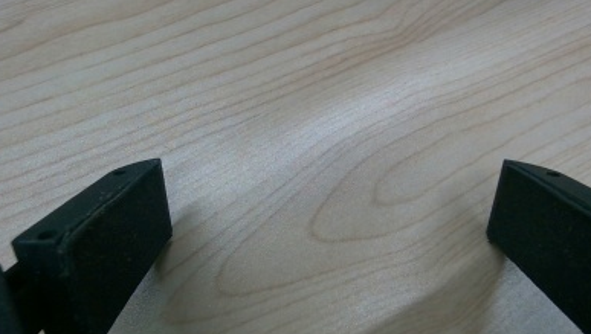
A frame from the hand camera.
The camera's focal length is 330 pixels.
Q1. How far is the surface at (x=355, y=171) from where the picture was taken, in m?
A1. about 0.103 metres

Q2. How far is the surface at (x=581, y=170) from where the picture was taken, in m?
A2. about 0.102 metres

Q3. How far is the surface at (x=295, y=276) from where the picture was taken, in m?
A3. about 0.090 metres

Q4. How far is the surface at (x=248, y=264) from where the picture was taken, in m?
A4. about 0.091 metres

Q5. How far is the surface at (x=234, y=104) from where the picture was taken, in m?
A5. about 0.114 metres

